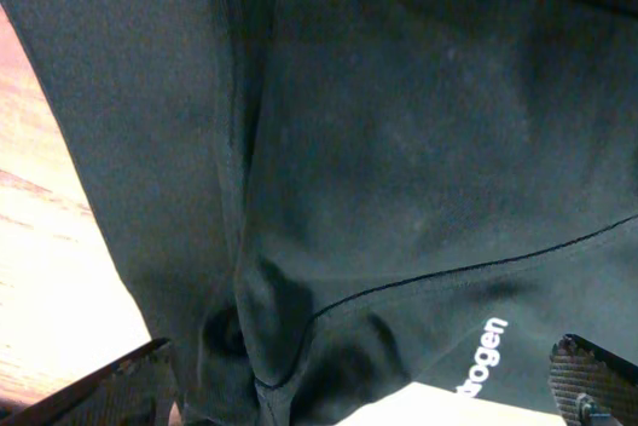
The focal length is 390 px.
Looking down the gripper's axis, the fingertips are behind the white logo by 6.5 centimetres.
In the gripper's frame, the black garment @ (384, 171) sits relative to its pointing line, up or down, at 2.3 centimetres up.
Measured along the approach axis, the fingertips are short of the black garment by 7.0 centimetres.
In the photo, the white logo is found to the right of the gripper.
